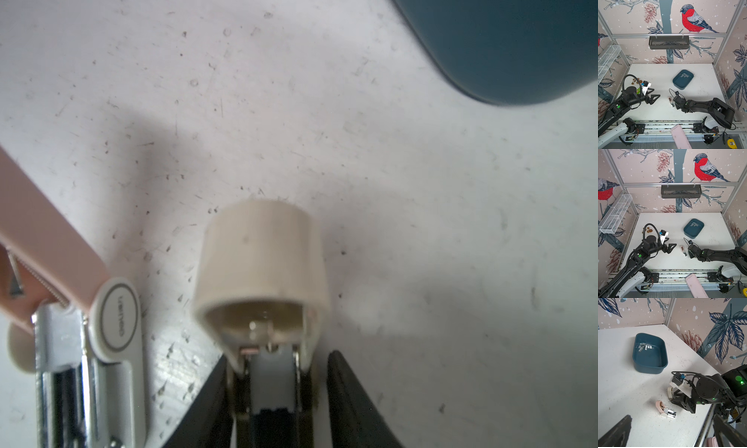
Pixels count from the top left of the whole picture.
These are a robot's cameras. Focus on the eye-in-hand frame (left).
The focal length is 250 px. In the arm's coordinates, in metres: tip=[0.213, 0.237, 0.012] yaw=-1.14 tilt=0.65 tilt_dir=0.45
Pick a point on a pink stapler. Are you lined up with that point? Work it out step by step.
Pink stapler: at (3, 217)
Where the gripper would land if it went straight down: (280, 363)
Error right in the picture ≈ -0.059 m
Error up in the picture ≈ 0.044 m
Picture right, in the arm's axes = (cos(yaw), sin(yaw)) = (cos(-1.14), sin(-1.14)) = (0.418, -0.909)
Picture up, in the arm's axes = (-sin(yaw), cos(yaw)) = (0.909, 0.418)
Move = error right × picture right + error up × picture up = -0.059 × (0.418, -0.909) + 0.044 × (0.909, 0.418) = (0.015, 0.072) m
Goal = tip + move = (0.213, 0.237) + (0.015, 0.072) = (0.228, 0.309) m
Length of the move = √(0.015² + 0.072²) = 0.074 m
Lined up (within 0.02 m)? 0.074 ≥ 0.02, so no
